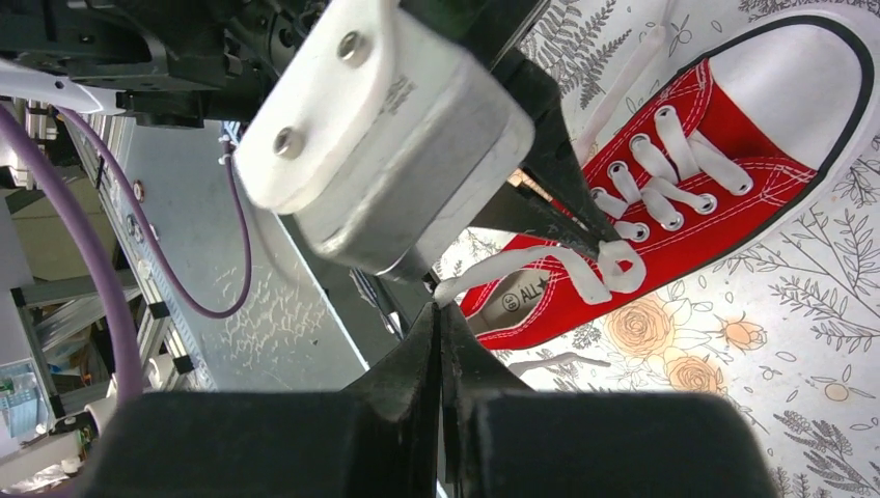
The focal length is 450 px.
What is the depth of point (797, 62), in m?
0.179
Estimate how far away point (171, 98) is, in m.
0.378
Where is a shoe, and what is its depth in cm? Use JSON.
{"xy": [735, 147], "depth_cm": 20.1}
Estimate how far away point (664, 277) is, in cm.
23.7
